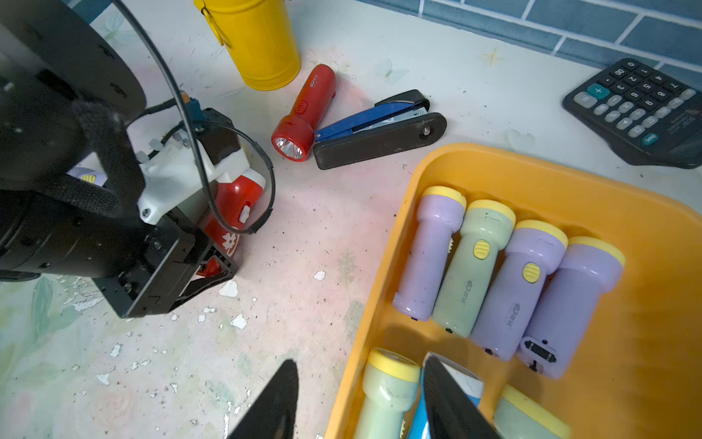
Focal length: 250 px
what sideways move puts the gripper in line with the red flashlight at column 293, row 134 in centimeters? Use signs: + is right.
Answer:
-7.2
what sideways move puts the gripper in line with the shallow yellow plastic tray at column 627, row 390 in centimeters? Use signs: + is right.
Answer:
24.1
Tell me the along-axis distance from the gripper's tips to the shallow yellow plastic tray. Give it in centimeters.
Answer:
7.4
Give the up/down error between the gripper's forward axis and the red flashlight at column 293, row 134, measured in the wrist camera view. Give it in centimeters. Positive means down.
Answer:
-5.0
